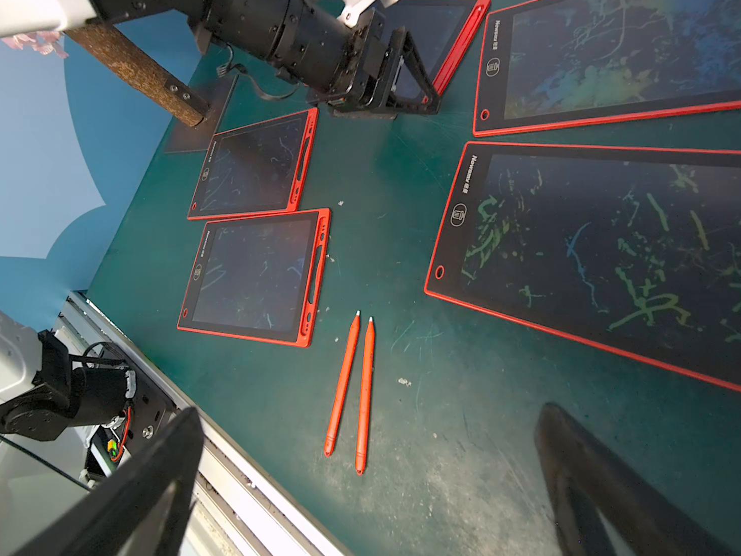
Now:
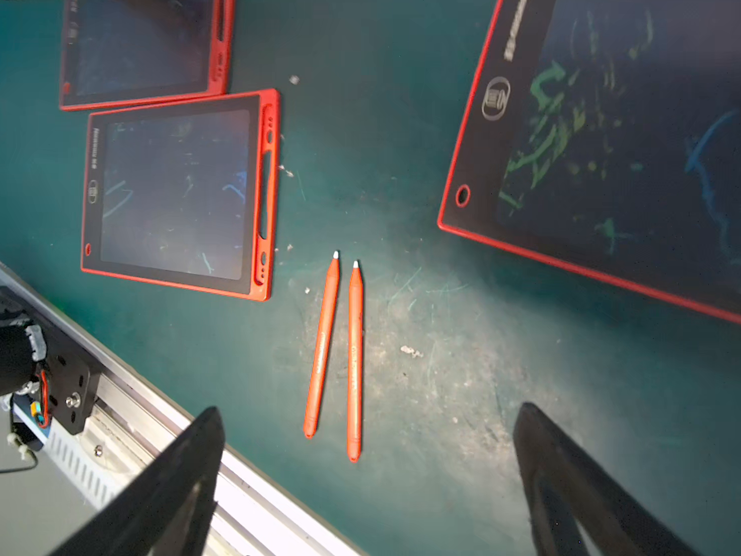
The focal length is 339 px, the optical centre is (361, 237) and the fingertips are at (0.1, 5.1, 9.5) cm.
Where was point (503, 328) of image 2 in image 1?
[467, 363]
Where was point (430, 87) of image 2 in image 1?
[421, 208]
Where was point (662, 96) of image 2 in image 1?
[550, 214]
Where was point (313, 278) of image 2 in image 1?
[341, 330]
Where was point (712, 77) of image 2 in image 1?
[576, 204]
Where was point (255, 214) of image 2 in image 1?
[306, 286]
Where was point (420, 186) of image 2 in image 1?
[415, 267]
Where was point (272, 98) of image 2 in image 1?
[326, 213]
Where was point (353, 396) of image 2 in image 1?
[362, 417]
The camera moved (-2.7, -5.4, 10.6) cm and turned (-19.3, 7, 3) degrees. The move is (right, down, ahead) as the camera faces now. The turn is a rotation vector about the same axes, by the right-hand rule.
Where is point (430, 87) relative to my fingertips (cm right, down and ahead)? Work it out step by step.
Same point in image 1: (421, 208)
Lens distortion: small
With the camera's turn undone = (421, 208) rotated by (19.3, -7, -3) degrees = (377, 84)
Parallax in x = 377 - 430 = -53 px
Pixels from centre = 377 - 361 = 16 px
Depth = (focal length × move right - pixels from centre × move ahead) / parallax = (339 × (-2.7) - 16 × 10.6) / (-53) = (-915.3 - 169.6) / (-53) = -1084.9 / (-53) = 20.5 cm
Right of the camera ≈ 4.1 cm
Down from the camera ≈ -8.3 cm
Offset = (right, down, depth) - fingertips = (4.1, -8.3, 20.5) - (0.1, 5.1, 9.5) = (4.0, -13.4, 11.0) cm
Between the fingers? no
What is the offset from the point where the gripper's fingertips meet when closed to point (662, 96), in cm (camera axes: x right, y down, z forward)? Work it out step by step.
Same point in image 1: (550, 214)
Lens distortion: small
With the camera's turn undone = (550, 214) rotated by (19.3, -7, -3) degrees = (508, 88)
Parallax in x = 508 - 662 = -154 px
Pixels from centre = 508 - 361 = 147 px
Depth = (focal length × move right - pixels from centre × move ahead) / parallax = (339 × (-2.7) - 147 × 10.6) / (-154) = (-915.3 - 1558.2) / (-154) = -2473.5 / (-154) = 16.1 cm
Right of the camera ≈ 14.3 cm
Down from the camera ≈ -6.2 cm
Offset = (right, down, depth) - fingertips = (14.3, -6.2, 16.1) - (0.1, 5.1, 9.5) = (14.2, -11.3, 6.6) cm
Between the fingers? no
